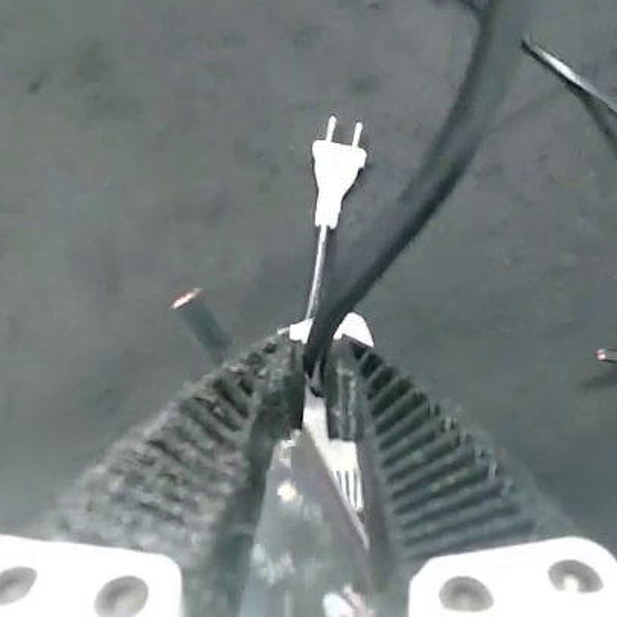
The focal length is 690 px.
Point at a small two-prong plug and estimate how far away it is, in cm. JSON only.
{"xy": [338, 160], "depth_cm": 32.4}
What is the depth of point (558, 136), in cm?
33.4
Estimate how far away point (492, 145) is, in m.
0.33
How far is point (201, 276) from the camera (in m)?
0.32
